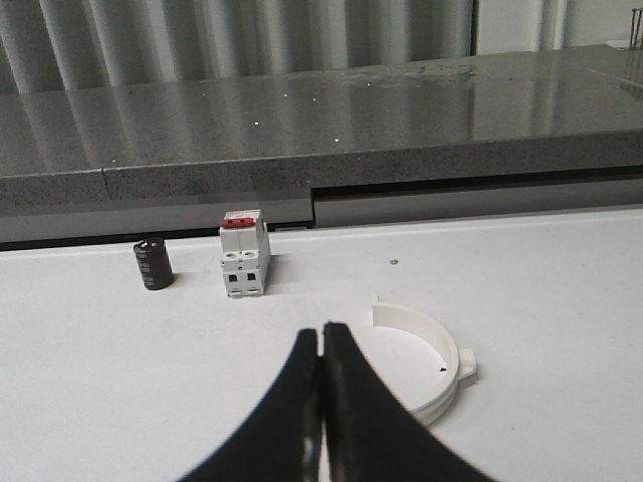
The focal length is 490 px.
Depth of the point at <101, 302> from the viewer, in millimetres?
Approx. 491 mm
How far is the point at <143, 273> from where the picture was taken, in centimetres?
Approx. 50 cm
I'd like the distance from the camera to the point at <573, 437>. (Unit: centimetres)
Approx. 31 cm
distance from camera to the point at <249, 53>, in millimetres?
Approx. 1086 mm
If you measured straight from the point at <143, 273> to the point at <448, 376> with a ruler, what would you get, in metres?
Approx. 0.31 m
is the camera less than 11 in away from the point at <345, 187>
No
